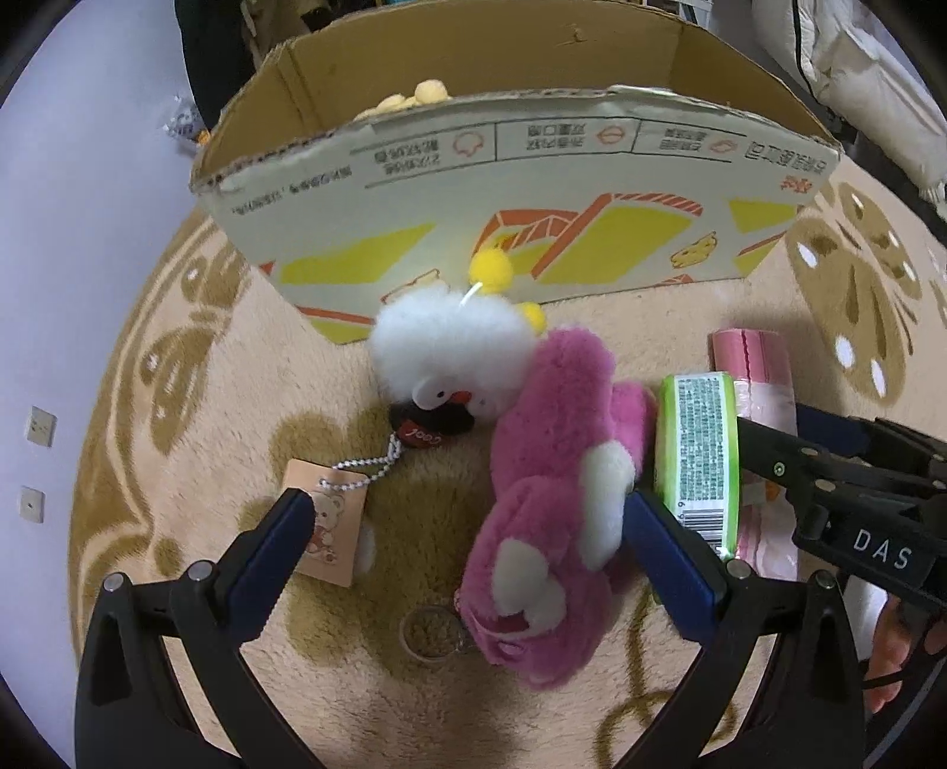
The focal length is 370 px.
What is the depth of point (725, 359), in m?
0.142
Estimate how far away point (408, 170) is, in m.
0.082
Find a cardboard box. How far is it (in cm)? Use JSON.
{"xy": [679, 172], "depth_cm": 9.0}
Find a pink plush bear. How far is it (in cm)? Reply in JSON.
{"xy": [547, 569], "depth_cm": 8.3}
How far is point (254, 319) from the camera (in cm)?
18.2
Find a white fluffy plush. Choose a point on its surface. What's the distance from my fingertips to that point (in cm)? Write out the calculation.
Where the fingertips would meet: pixel (467, 482), depth ≈ 13.1 cm
White fluffy plush: pixel (478, 345), depth ≈ 11.2 cm
Ahead = object depth - fingertip depth = 11.2 - 13.1 = -1.9 cm
Right of the fingertips ≈ 0.3 cm
Down from the fingertips ≈ -4.7 cm
Distance = sqrt(ahead^2 + right^2 + down^2) = sqrt((-1.9)^2 + 0.3^2 + (-4.7)^2) = 5.1 cm
